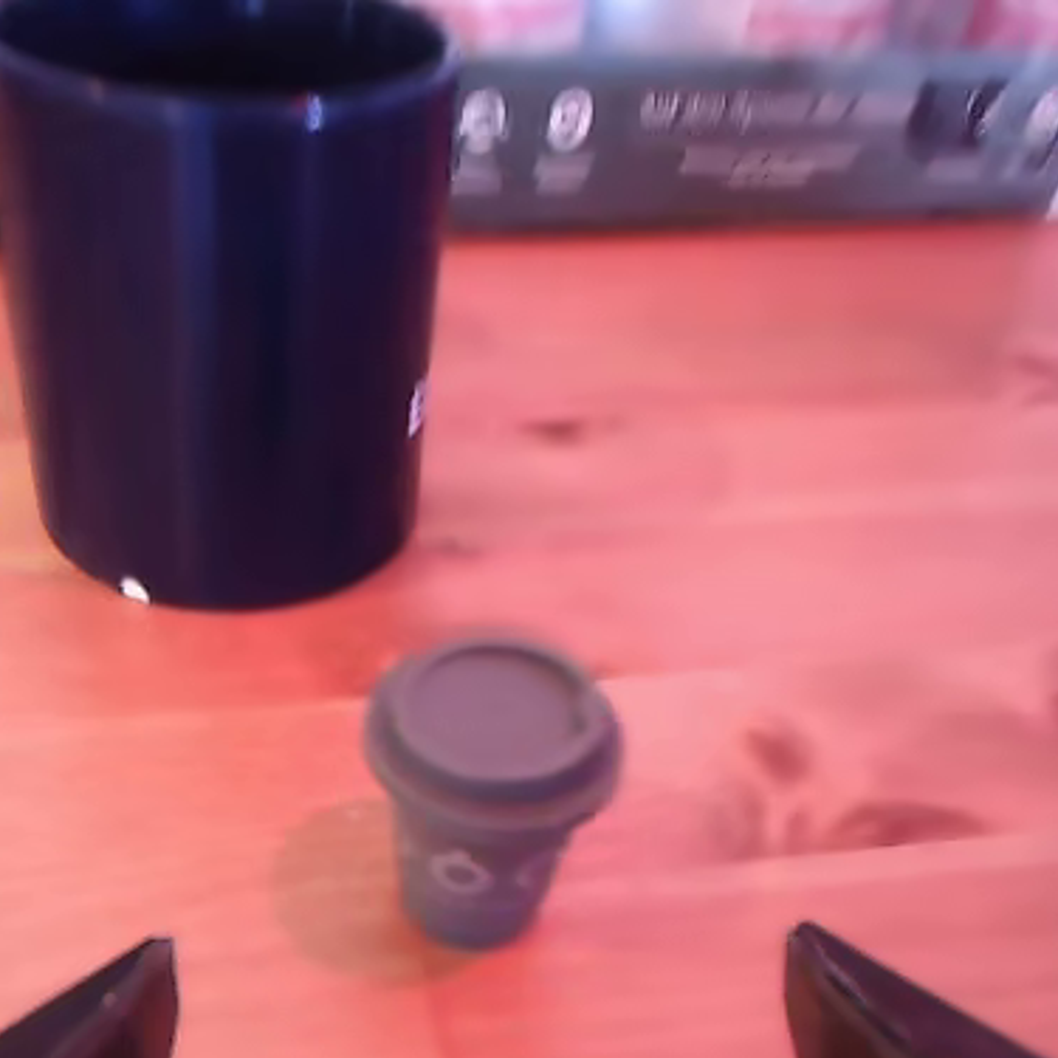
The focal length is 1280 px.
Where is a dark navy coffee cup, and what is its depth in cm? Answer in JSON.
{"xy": [218, 308], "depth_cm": 20.7}
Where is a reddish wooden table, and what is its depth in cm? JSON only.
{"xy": [977, 509], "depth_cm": 29.7}
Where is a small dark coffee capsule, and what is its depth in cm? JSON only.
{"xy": [489, 785], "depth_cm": 16.5}
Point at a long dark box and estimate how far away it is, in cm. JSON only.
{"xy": [785, 142], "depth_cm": 39.0}
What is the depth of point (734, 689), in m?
0.24
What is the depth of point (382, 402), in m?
0.24
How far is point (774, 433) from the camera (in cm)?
31.7
